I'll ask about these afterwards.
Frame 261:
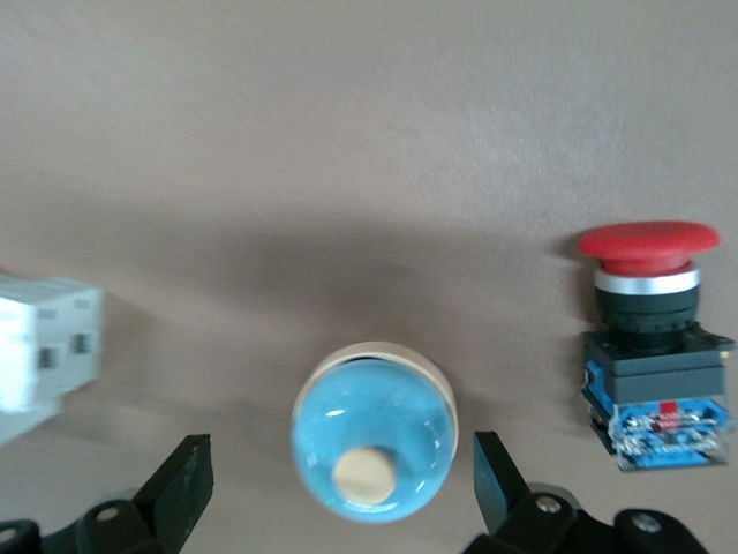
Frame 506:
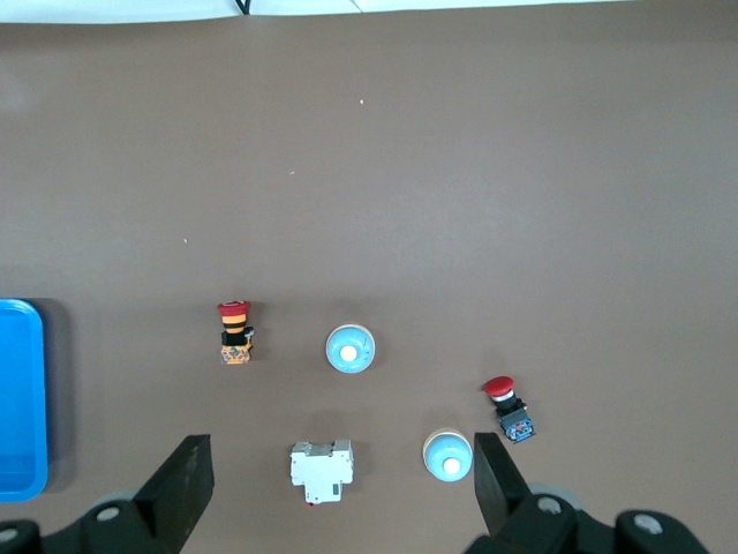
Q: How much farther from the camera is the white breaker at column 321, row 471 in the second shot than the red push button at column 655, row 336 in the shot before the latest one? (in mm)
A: 425 mm
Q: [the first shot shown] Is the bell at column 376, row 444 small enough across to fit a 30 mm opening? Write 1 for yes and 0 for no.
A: 0
